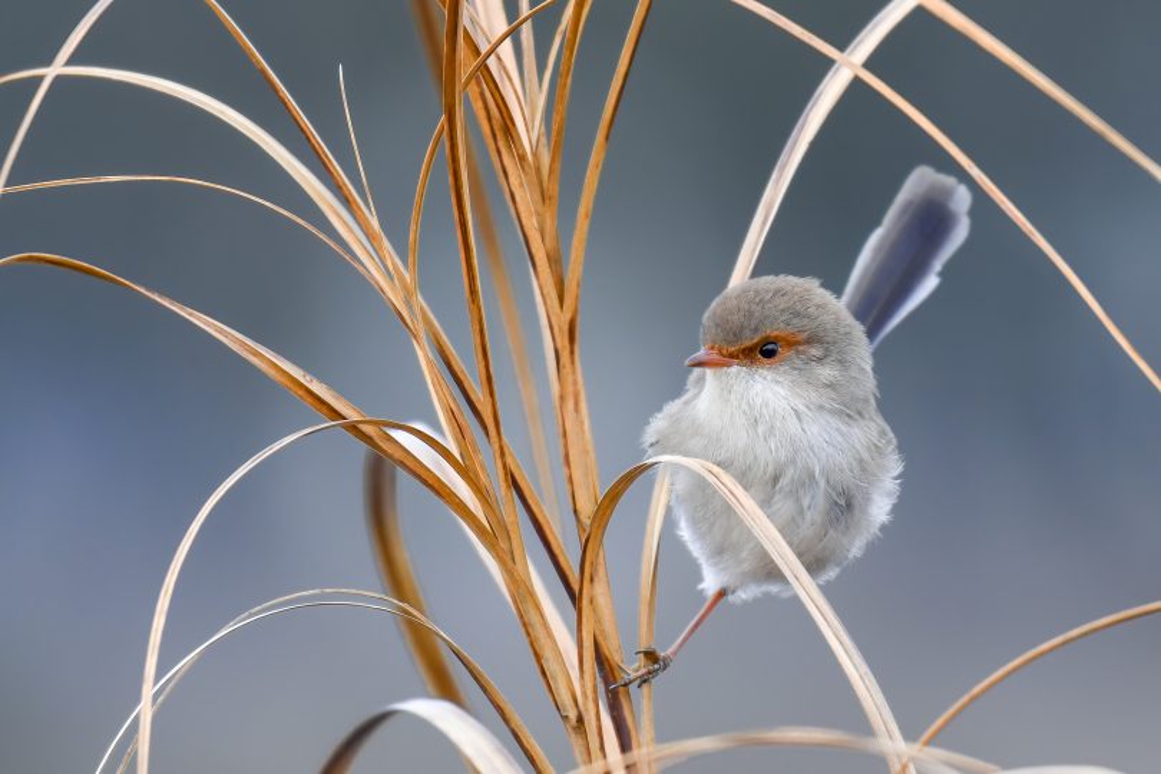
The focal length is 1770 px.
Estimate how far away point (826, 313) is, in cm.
32.9
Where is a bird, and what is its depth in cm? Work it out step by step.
Pixel: (799, 407)
Opposite edges: (644, 682), (928, 166)
Apparent size = sqrt((928 - 644)^2 + (682 - 166)^2) = 589 px
Real size: about 10.8 cm
Distance from the camera = focal length * real size / apparent size = 1770 * 10.8 / 589 = 32.5 cm
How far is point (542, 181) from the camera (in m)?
0.25
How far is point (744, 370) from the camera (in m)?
0.33
